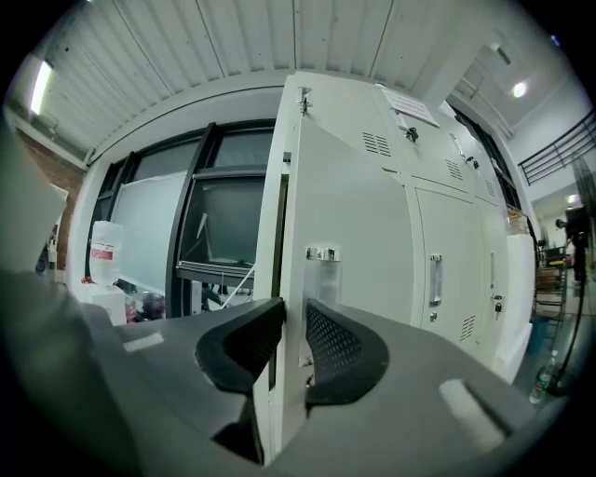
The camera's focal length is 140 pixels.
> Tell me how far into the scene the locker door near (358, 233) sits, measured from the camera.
14.8cm
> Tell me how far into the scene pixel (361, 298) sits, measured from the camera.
13.9cm
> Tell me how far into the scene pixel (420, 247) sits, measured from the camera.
22.8cm
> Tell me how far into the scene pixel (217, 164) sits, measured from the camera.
126.6cm
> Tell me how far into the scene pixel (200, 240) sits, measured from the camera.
108.7cm
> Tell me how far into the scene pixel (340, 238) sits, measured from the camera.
13.6cm
